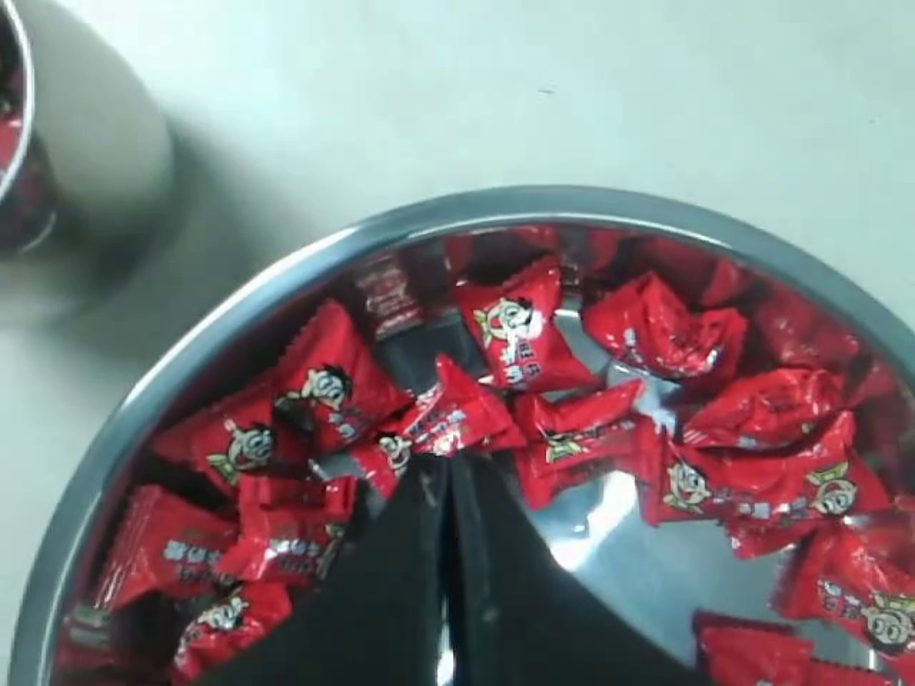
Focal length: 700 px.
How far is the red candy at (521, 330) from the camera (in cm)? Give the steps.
Physical size ≈ 2.9 cm
Endpoints: (507, 282), (540, 390)
Apparent size = √((540 − 507)² + (390 − 282)²) = 113 px
Distance from the camera = focal length × physical size ÷ apparent size = 700 × 2.9 ÷ 113 = 18.0 cm
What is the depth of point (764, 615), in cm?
19.0
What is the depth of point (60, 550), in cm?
15.5
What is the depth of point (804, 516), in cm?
18.0
